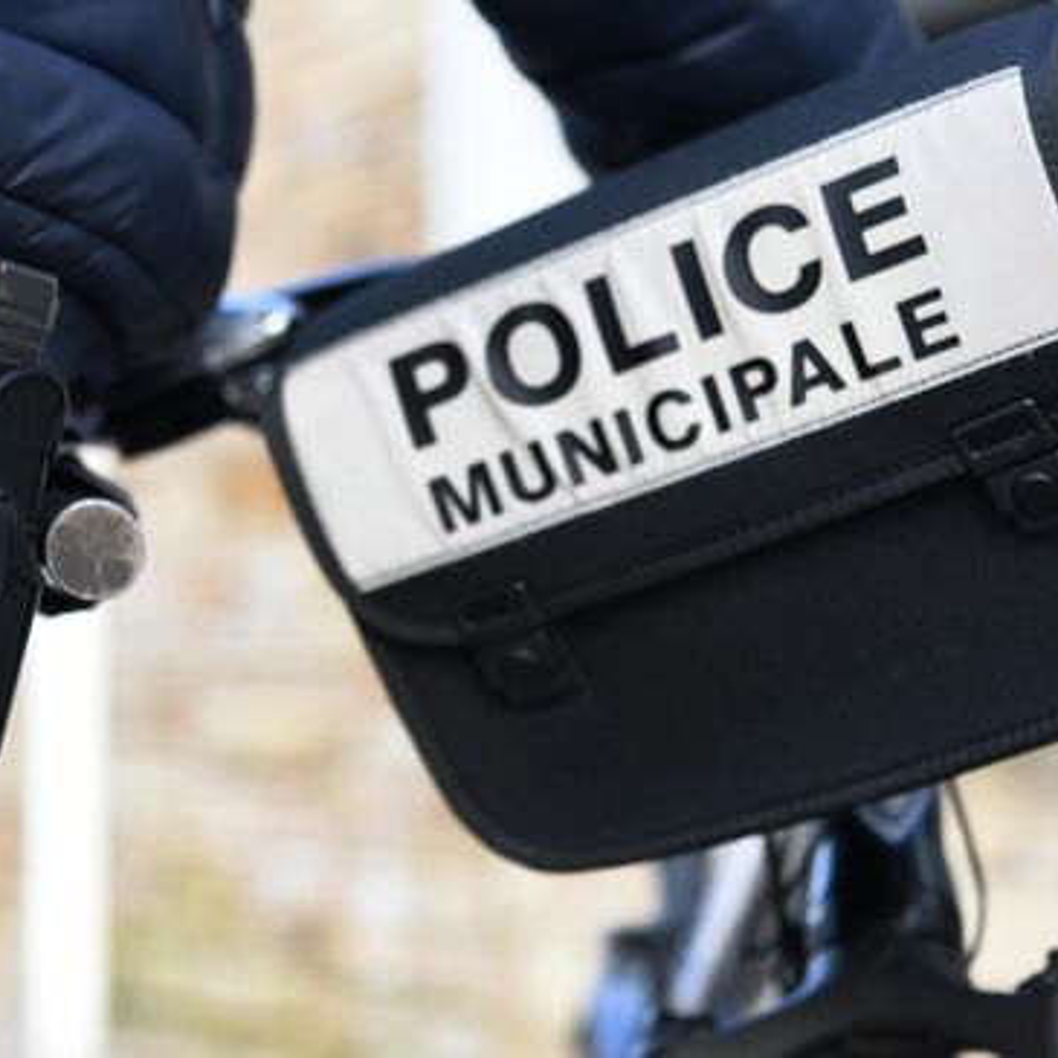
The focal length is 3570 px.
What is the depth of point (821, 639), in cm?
102.1
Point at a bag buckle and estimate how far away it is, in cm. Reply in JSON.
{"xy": [1030, 471], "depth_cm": 97.9}
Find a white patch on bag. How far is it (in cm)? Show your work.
Position in the image: (691, 337)
Endpoints: (308, 488), (1050, 192)
Size in pixels = sqrt((1050 - 308)^2 + (488 - 192)^2) = 799 px
Real size ≈ 22.7 cm
Depth = focal length * real size / size in pixels = 3570 * 22.7 / 799 = 101.4 cm
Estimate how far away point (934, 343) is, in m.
0.983
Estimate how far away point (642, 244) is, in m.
1.022
